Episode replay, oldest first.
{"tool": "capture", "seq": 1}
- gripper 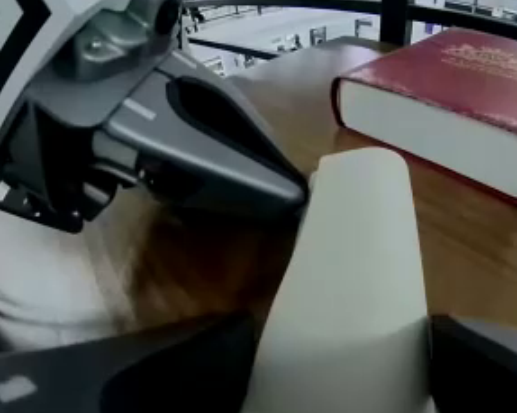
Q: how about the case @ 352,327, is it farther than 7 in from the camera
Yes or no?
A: No.
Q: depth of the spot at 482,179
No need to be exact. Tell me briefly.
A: 6 in.
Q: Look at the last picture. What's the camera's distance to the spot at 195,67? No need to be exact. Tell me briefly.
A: Close to 6 in.
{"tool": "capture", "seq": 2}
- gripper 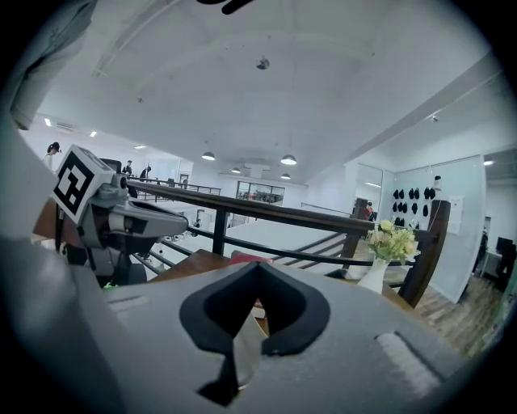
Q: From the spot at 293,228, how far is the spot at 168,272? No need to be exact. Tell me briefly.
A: My estimate is 75 in.
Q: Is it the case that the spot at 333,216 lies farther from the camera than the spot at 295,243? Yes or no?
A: No.
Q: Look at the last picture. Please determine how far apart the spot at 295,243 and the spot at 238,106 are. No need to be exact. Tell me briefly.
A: Somewhere around 141 in.
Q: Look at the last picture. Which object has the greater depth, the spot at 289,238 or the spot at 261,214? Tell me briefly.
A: Probably the spot at 289,238.
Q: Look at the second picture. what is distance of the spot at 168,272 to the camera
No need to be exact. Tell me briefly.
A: The spot at 168,272 sits about 14 in away.
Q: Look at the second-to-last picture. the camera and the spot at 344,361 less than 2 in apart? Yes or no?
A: No.
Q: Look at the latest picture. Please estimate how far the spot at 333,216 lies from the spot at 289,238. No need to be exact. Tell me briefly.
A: approx 62 in
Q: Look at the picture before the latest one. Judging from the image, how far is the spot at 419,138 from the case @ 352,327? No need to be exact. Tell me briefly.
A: approx 6 in
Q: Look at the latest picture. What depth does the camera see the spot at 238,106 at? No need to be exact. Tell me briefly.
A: It's roughly 109 in from the lens.
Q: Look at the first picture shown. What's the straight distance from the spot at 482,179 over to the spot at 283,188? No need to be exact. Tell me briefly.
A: Roughly 5 in.
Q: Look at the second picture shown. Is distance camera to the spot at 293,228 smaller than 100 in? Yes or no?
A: Yes.
